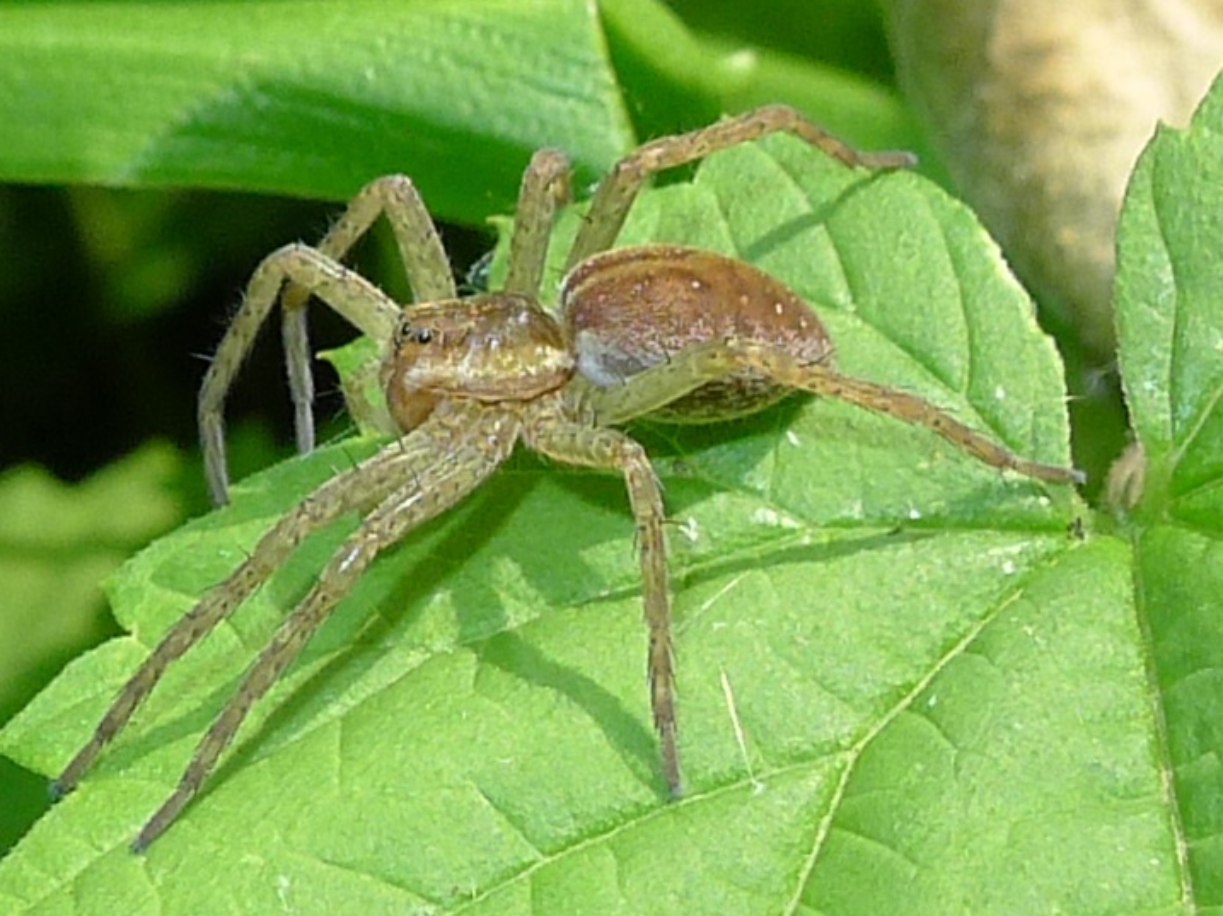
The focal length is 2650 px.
dist the point at <297, 707> to the point at <898, 348> (m): 0.02
range to the brown spider at <521, 396> (m): 0.09
the point at <297, 707> camera depth (m): 0.08
distance the point at <1140, 676> to the brown spider at <521, 396> (m): 0.03
the point at <128, 729> depth estimate (m): 0.08
